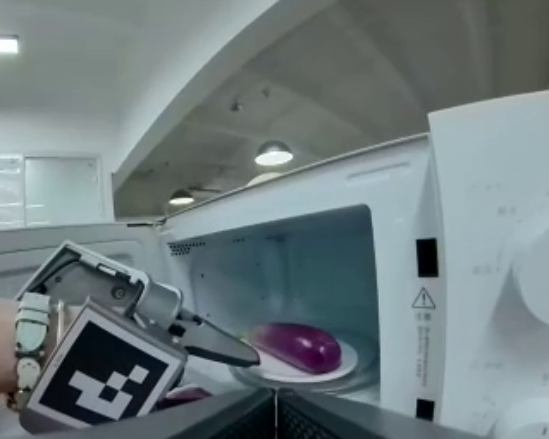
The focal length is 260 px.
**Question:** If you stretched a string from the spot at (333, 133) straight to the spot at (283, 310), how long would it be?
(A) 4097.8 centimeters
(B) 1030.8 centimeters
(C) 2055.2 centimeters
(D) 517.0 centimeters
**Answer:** (D) 517.0 centimeters

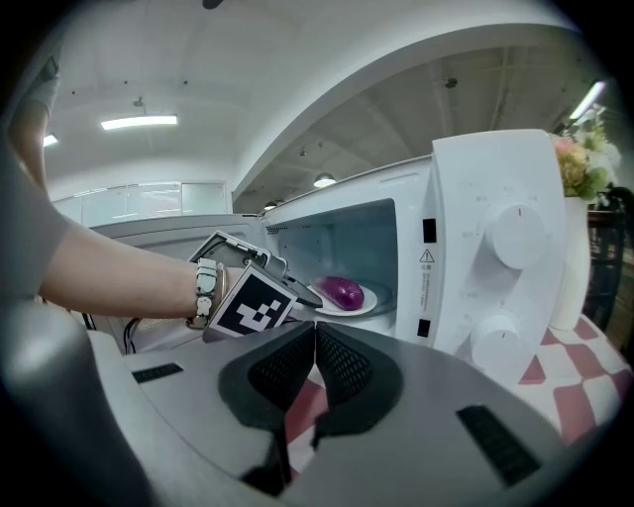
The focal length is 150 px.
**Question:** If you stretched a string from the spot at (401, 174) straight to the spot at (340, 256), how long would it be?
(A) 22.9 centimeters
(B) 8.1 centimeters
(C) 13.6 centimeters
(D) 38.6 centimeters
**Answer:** (D) 38.6 centimeters

